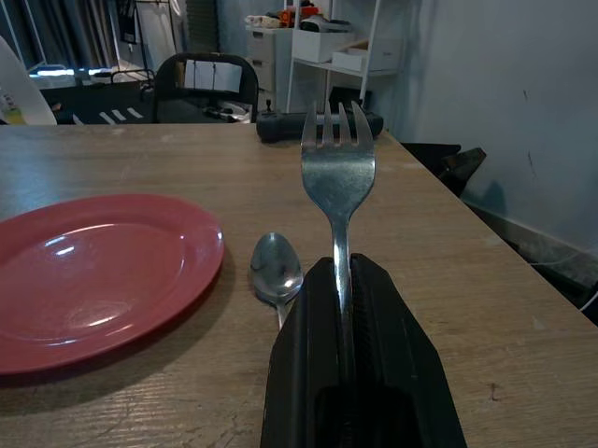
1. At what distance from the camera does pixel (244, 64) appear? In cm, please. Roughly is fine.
132 cm
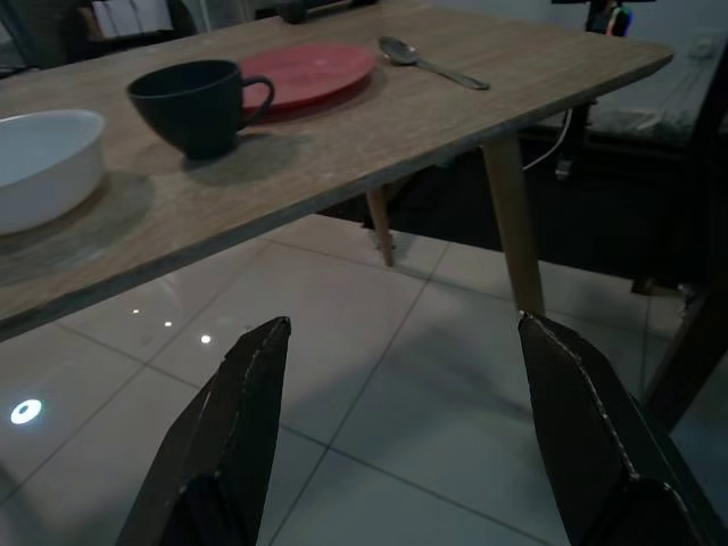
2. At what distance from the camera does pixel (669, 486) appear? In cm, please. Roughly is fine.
6 cm
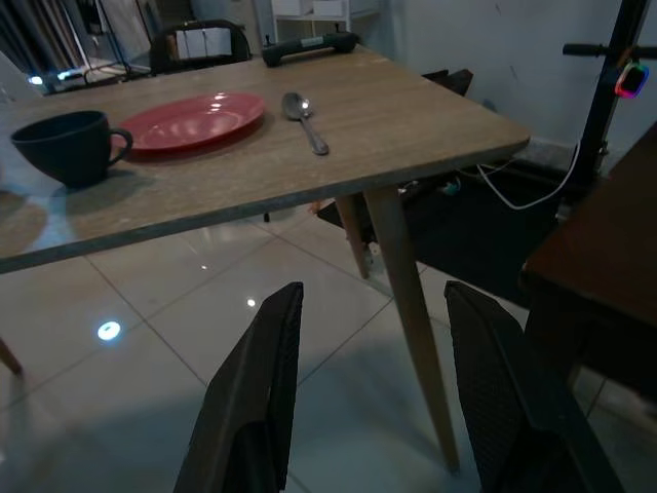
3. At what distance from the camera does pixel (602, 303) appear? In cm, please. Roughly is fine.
26 cm
